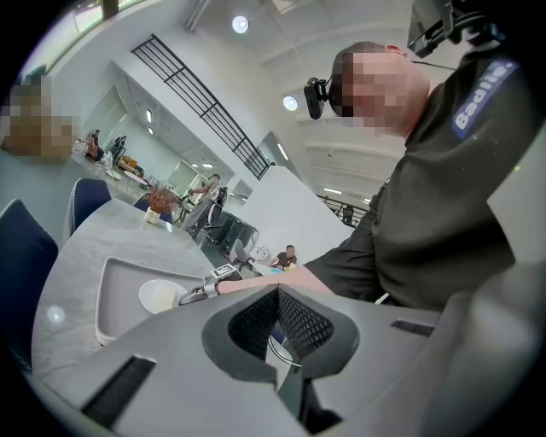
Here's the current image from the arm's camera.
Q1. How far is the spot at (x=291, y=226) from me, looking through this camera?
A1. approx. 332.4 centimetres

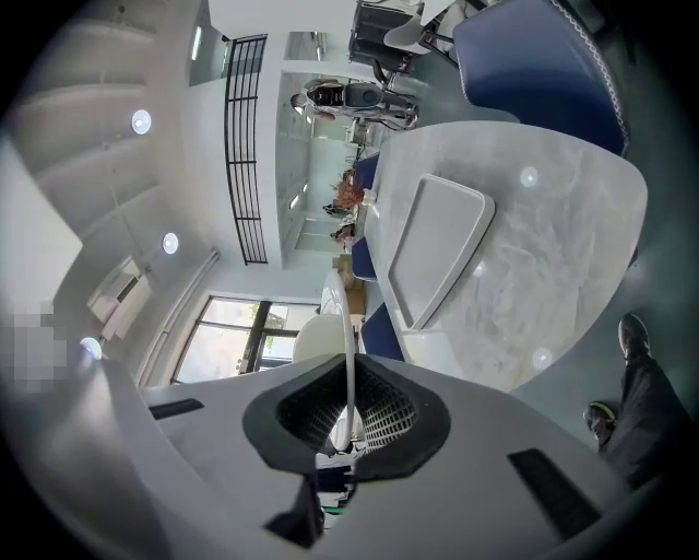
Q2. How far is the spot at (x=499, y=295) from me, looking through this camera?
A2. approx. 21.1 centimetres

